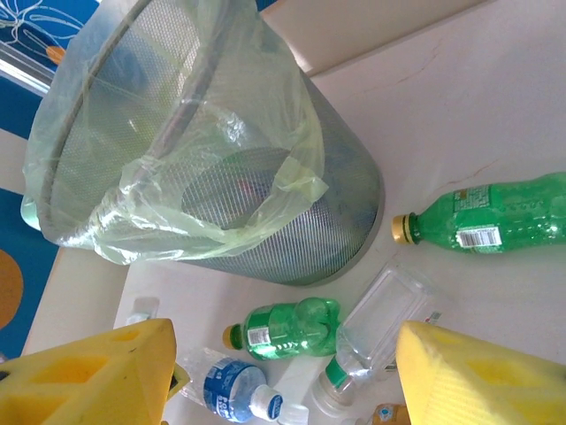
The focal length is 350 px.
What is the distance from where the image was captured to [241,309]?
1.634ft

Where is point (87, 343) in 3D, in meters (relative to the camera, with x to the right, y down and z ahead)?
(-0.042, 0.029, 0.075)

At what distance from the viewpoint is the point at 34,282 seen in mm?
662

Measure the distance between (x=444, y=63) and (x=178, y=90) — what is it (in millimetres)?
330

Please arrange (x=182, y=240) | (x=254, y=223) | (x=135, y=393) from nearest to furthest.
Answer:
(x=135, y=393) → (x=182, y=240) → (x=254, y=223)

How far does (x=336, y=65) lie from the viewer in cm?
58.2

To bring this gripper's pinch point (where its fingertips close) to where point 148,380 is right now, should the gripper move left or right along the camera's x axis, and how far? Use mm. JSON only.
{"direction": "left", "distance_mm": 31}

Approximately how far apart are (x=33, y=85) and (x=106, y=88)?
433 mm

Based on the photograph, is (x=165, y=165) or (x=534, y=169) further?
(x=534, y=169)

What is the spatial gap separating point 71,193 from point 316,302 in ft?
0.888

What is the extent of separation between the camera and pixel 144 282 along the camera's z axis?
2.263ft

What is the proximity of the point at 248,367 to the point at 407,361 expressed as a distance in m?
0.355

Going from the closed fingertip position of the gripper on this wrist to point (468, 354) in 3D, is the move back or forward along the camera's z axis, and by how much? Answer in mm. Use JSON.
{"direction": "back", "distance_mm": 22}

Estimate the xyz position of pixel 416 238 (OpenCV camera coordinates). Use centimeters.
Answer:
(13.4, 2.6, 34.2)

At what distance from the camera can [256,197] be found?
0.260 metres

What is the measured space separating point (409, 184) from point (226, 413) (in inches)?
12.92

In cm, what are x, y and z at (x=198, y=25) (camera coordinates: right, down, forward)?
(-4.9, -11.0, 20.3)

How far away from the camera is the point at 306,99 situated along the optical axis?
0.271 metres

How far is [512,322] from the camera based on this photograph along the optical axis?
0.965 feet

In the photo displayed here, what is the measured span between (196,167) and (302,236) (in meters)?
0.147

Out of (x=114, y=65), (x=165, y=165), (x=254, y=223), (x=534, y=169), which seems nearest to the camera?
(x=165, y=165)

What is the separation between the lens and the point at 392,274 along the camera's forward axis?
0.316 m

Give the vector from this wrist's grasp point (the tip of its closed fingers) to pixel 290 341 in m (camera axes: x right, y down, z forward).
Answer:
(0.008, 0.103, 0.274)

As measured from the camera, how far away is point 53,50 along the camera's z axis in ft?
2.091

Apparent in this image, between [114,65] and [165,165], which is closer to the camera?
[165,165]

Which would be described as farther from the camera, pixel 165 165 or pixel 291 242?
pixel 291 242

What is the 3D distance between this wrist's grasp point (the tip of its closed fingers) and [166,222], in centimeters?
12.4
